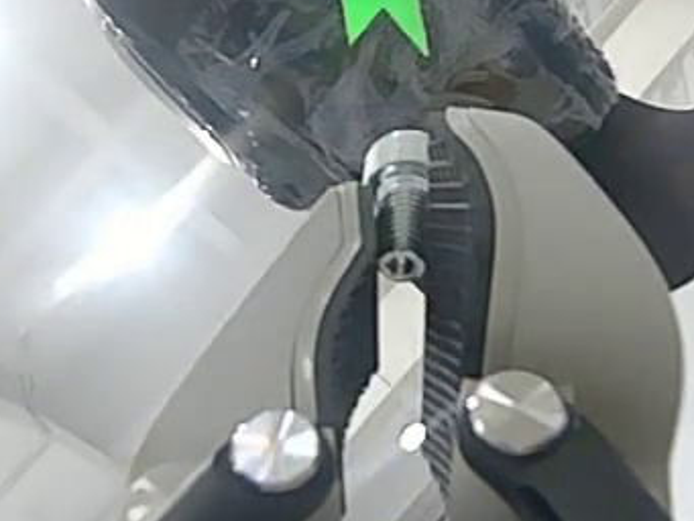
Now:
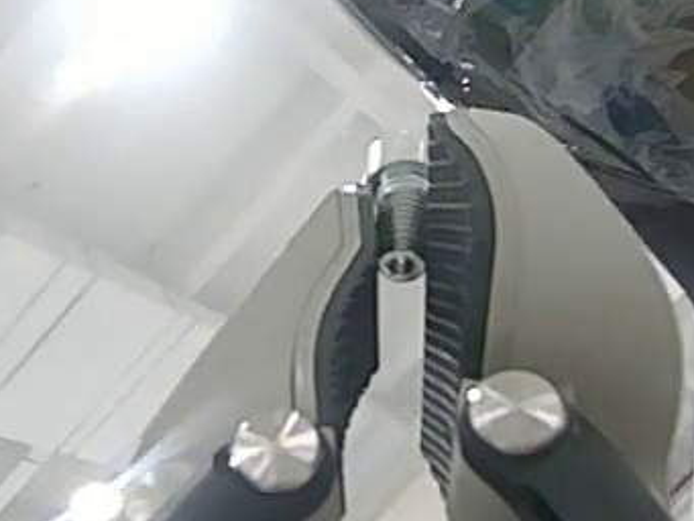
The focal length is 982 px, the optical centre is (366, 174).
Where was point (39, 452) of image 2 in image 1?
out of view
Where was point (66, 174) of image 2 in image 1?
out of view
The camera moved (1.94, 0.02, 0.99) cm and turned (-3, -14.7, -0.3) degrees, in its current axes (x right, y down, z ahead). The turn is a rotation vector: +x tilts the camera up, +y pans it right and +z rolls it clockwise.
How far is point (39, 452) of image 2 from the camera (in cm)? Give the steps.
In image 1: out of view, so can't triangulate
Depth by eye: about 510.7 cm
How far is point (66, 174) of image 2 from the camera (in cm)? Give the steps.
In image 1: out of view, so can't triangulate
Depth by eye: about 444.8 cm
